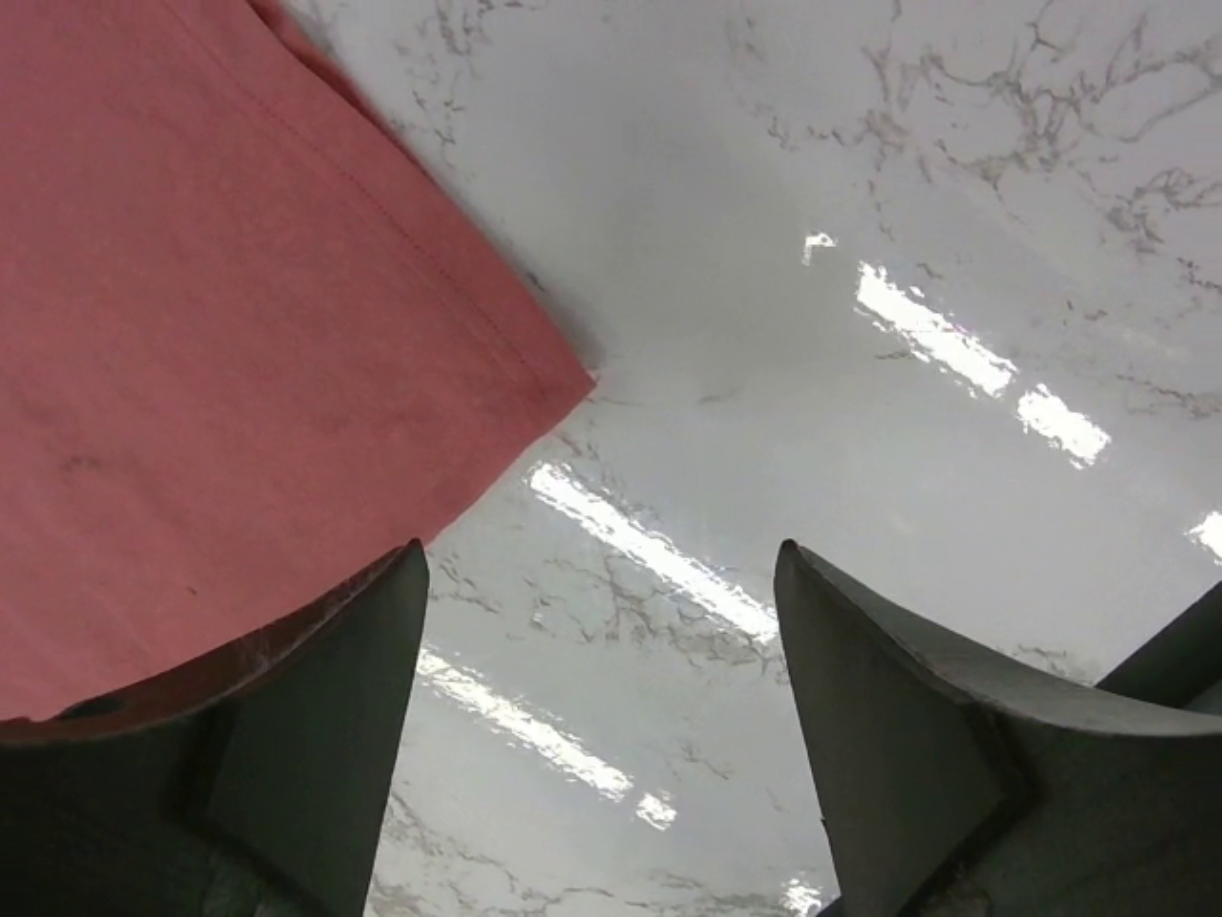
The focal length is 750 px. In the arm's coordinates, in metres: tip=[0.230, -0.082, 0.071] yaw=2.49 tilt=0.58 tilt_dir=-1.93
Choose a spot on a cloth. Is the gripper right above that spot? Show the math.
Cloth: pixel (273, 362)
Spot straight below the gripper: (641, 469)
Error right in the picture ~ -0.107 m
Error up in the picture ~ 0.028 m
Picture right, in the arm's axes = (cos(yaw), sin(yaw)) = (cos(2.49), sin(2.49)) = (-0.795, 0.606)
Picture up, in the arm's axes = (-sin(yaw), cos(yaw)) = (-0.606, -0.795)
Move = error right * picture right + error up * picture up = -0.107 * (-0.795, 0.606) + 0.028 * (-0.606, -0.795) = (0.068, -0.087) m
New position = tip + move = (0.230, -0.082) + (0.068, -0.087) = (0.298, -0.169) m
Distance to move = sqrt(0.068**2 + (-0.087)**2) = 0.110 m
Lined up (within 0.02 m)? 0.110 >= 0.02, so no
